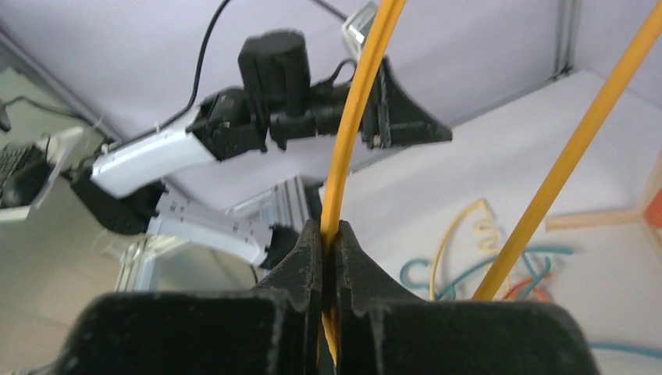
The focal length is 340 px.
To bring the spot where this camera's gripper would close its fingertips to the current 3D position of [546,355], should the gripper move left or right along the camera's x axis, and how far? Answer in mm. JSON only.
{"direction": "right", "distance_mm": 21}

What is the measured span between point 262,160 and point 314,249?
2.618ft

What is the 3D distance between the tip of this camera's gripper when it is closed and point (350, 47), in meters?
0.291

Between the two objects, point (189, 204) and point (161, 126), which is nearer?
point (161, 126)

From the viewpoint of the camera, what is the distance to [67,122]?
0.680 m

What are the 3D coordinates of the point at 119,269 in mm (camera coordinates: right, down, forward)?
(-597, 229, 931)

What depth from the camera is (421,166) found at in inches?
30.96

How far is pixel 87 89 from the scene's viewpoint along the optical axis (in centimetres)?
67.5

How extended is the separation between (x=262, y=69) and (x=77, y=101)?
1.800ft

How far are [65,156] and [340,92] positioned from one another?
0.617 meters

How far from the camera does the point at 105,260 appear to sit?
904 millimetres

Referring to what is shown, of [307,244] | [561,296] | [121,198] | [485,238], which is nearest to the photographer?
[307,244]

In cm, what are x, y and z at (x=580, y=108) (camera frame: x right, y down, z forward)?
(53.3, -17.2, 72.0)

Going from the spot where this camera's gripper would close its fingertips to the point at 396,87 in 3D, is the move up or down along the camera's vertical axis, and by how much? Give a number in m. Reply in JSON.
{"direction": "up", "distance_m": 0.126}

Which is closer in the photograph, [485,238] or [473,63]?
[485,238]

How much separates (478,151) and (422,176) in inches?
5.34

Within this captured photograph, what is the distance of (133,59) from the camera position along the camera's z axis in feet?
2.146

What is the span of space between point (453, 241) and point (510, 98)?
0.463 meters

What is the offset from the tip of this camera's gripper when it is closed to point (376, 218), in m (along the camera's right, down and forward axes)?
(0.095, 0.050, 0.591)

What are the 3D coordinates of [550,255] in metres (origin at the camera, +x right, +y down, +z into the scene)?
(0.359, 0.113, 0.553)

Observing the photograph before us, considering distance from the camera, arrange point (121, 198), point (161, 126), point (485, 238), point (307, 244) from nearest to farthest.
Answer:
point (307, 244) → point (161, 126) → point (121, 198) → point (485, 238)

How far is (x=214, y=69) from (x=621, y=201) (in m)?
0.796

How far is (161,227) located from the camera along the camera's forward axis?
1.710 ft

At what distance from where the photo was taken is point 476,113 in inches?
34.59

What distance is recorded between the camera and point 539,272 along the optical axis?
54.4cm

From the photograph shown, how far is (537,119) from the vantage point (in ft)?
2.446

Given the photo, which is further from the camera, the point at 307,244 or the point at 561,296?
the point at 561,296
